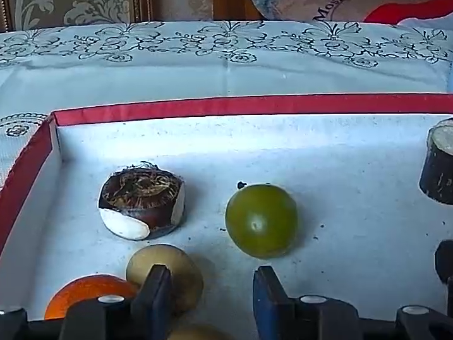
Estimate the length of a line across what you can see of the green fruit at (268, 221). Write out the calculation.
True size ≈ 3.2 cm
Edge pixels: (225, 221), (297, 221)
Size in pixels = 297 - 225 = 72 px
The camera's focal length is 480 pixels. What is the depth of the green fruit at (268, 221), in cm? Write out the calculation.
Depth = focal length · true size / size in pixels = 480 · 3.2 / 72 = 21.3 cm
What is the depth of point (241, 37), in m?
0.51
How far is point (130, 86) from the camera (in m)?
0.39
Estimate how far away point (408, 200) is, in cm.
25.0
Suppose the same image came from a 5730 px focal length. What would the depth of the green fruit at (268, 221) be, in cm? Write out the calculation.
Depth = focal length · true size / size in pixels = 5730 · 3.2 / 72 = 254.7 cm
